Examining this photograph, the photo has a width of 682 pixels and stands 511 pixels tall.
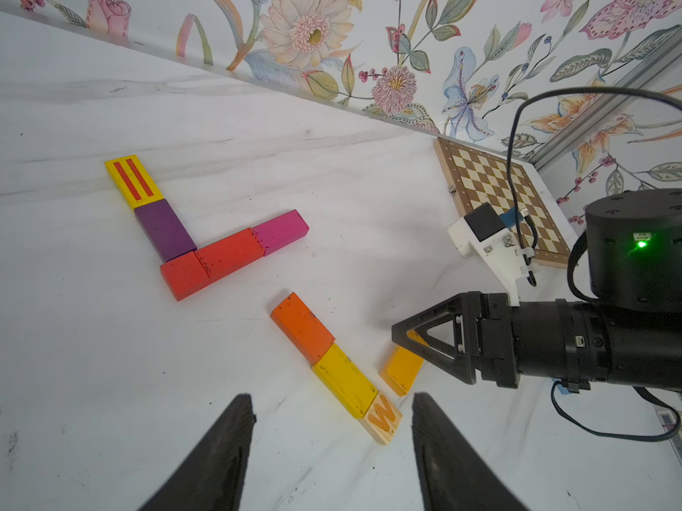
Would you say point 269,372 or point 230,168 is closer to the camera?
point 269,372

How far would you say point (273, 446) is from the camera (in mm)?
229

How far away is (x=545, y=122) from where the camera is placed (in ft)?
2.243

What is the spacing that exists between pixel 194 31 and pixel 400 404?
533 mm

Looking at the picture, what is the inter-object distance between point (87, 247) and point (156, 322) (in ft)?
0.284

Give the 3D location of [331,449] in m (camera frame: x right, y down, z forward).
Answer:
(-0.008, 0.153, 0.245)

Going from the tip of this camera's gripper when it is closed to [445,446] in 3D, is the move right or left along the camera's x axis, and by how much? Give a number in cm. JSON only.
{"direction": "right", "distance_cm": 2.8}

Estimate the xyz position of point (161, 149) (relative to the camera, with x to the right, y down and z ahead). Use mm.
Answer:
(-201, -112, 312)

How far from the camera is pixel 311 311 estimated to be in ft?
0.914

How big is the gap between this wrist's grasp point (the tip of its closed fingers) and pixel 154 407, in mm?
184

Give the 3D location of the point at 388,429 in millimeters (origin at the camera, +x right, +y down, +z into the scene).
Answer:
(41, 143, 256)

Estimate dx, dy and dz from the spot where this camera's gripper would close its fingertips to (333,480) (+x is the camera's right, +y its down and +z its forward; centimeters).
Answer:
(-0.4, 12.1, 13.9)

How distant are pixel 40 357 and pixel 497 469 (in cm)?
40.5

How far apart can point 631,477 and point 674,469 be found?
0.102m

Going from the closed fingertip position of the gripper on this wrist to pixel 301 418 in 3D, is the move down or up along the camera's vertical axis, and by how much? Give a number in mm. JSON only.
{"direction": "down", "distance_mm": 81}

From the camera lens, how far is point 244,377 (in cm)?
24.3

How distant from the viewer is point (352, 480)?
9.48 inches

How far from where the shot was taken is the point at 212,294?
263 millimetres

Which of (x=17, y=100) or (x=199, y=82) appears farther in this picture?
(x=199, y=82)

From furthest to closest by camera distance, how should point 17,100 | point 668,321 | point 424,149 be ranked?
point 424,149 > point 17,100 > point 668,321

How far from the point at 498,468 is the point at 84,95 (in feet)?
1.892

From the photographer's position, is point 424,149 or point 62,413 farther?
point 424,149

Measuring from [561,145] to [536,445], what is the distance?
2.229ft

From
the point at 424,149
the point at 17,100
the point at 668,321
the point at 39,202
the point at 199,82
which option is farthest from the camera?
the point at 424,149

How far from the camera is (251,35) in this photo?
423mm

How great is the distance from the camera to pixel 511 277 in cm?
25.8

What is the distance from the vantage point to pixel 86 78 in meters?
0.316
